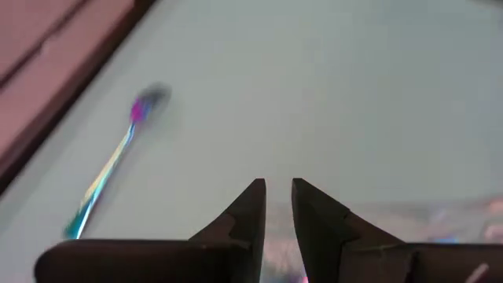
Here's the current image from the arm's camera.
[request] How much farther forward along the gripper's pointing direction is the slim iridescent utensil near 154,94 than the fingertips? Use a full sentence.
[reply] The slim iridescent utensil near 154,94 lies ahead of the gripper tips, along the gripper axis, by 22.3 cm.
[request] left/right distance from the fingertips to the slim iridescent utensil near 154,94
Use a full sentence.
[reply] The sideways correction needed to align the end effector with the slim iridescent utensil near 154,94 is 13.6 cm left.
